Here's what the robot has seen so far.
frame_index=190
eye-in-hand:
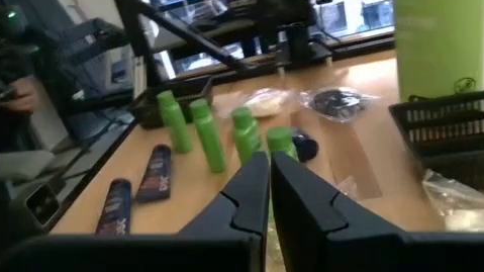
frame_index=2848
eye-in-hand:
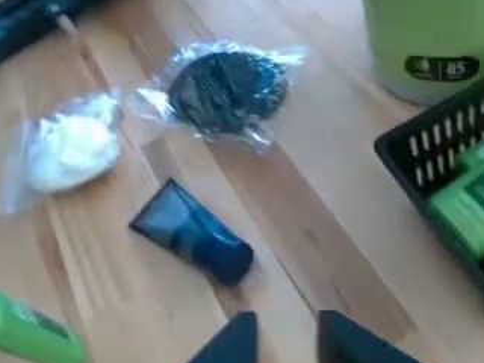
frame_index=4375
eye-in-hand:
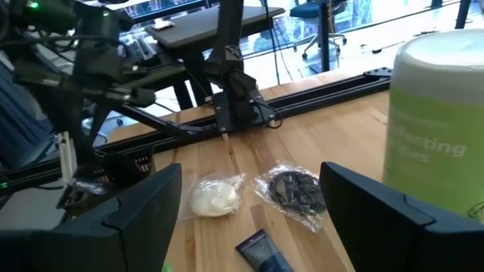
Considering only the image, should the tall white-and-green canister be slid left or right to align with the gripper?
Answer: Left.
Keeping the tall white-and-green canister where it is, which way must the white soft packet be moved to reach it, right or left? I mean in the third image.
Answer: Right.
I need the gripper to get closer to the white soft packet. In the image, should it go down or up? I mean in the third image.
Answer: Down.
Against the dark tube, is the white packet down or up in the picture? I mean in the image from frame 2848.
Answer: Up.
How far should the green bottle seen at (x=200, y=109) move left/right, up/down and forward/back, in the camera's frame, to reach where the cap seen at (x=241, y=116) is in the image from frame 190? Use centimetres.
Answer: 5.1cm to the right, then 0.6cm down, then 5.6cm back.
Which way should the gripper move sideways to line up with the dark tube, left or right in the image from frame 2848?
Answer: Left.
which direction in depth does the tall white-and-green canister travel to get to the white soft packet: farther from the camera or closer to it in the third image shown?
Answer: Farther.
